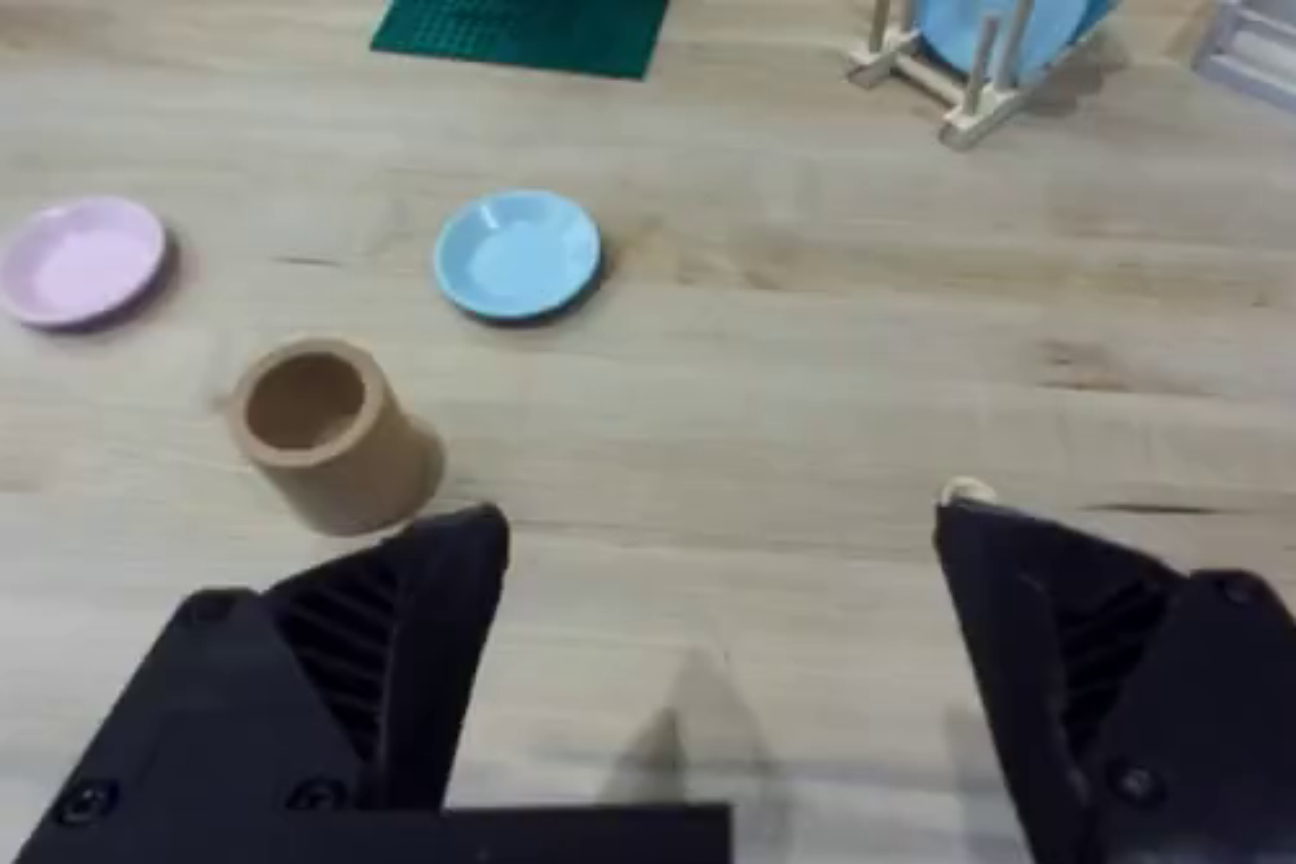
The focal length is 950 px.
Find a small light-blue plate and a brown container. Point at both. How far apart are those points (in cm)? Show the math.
Small light-blue plate: pixel (516, 249), depth ≈ 45.9 cm
Brown container: pixel (355, 477), depth ≈ 35.7 cm
Gap in the image plane ≈ 11.5 cm
Depth gap = 45.9 - 35.7 = 10.2 cm
Total distance = √(gap in the image plane² + depth gap²) = √(11.5² + 10.2²) = 15.4 cm
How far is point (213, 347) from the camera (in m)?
0.436
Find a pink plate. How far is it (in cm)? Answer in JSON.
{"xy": [78, 259], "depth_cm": 45.6}
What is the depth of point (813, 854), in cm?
32.8
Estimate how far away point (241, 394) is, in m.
0.355
